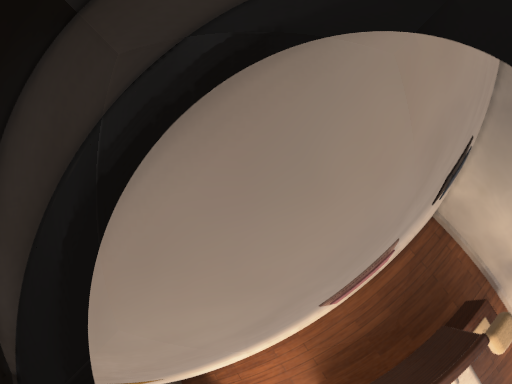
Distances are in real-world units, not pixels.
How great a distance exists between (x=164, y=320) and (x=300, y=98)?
23.2cm

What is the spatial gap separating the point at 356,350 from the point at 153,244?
273.7 cm

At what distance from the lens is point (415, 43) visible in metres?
0.09

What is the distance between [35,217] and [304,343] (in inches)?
110.42

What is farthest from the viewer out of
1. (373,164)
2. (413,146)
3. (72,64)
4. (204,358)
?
(204,358)

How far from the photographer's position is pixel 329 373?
5.463ft

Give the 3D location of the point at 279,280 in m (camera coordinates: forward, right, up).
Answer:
(0.229, 0.028, -0.106)

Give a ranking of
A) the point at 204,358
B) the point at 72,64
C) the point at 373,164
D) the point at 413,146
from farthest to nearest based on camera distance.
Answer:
the point at 204,358 > the point at 413,146 > the point at 373,164 > the point at 72,64

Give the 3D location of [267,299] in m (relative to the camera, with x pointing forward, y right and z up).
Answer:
(0.267, 0.017, -0.155)

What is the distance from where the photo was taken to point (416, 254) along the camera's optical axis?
6.249 feet

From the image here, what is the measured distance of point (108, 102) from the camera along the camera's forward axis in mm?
92

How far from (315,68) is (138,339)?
0.33 meters

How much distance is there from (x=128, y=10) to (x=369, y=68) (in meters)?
0.14

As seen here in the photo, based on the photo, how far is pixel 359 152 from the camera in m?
0.13

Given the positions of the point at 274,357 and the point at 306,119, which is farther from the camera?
the point at 274,357

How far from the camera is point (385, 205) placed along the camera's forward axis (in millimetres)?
255

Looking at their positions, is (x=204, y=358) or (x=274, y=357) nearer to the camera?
(x=204, y=358)

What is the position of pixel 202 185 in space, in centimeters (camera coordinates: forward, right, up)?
(9.0, -2.4, 0.3)

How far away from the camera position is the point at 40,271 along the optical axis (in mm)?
31

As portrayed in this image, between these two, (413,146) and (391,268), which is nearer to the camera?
(413,146)

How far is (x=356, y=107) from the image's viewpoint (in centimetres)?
10.3

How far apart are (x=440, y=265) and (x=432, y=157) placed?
258.7cm

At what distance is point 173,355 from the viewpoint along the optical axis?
1.088 ft
